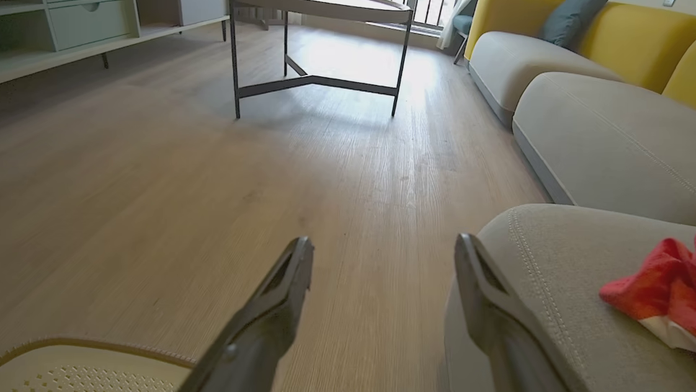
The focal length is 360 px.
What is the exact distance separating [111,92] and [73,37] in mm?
240

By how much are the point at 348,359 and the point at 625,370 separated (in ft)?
1.484

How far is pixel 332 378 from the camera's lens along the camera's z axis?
1.929ft

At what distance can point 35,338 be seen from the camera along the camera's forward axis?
24.17 inches

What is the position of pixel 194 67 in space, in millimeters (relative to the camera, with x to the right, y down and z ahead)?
(-796, -673, 1917)

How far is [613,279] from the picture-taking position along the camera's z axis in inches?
12.35

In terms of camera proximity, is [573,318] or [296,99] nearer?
[573,318]

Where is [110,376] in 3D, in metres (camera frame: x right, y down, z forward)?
(-0.275, 0.210, 0.436)

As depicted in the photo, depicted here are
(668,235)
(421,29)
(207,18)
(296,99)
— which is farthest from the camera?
(421,29)

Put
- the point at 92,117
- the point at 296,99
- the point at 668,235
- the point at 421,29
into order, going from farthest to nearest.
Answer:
the point at 421,29, the point at 296,99, the point at 92,117, the point at 668,235

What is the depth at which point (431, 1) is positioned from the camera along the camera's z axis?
338.2 cm

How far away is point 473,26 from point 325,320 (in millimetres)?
2607

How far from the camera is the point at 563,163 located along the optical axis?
39.52 inches

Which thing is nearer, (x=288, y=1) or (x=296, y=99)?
(x=288, y=1)

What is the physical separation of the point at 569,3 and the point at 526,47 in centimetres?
74.7

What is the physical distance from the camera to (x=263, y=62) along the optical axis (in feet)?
7.016

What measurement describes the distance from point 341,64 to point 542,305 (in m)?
2.191

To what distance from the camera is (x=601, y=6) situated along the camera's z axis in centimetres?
188.5

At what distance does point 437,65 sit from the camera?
2.622 m

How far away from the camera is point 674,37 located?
1311 millimetres

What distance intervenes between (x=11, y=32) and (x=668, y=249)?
1.849m

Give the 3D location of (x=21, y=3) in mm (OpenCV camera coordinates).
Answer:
(-1036, -611, 1161)

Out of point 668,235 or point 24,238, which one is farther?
point 24,238
